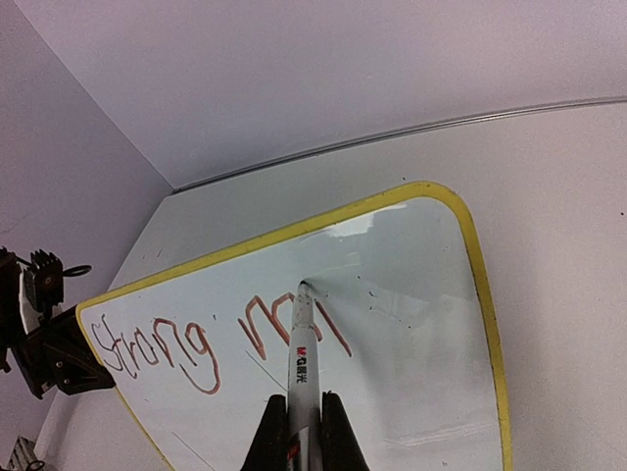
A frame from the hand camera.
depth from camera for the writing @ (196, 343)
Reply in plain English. The depth is 19.1 cm.
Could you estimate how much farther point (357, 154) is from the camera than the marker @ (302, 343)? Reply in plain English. The gap is 40.3 cm.
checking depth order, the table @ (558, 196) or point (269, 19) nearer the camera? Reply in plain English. Should be the table @ (558, 196).
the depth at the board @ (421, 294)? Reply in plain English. I'd say 13.6 cm.
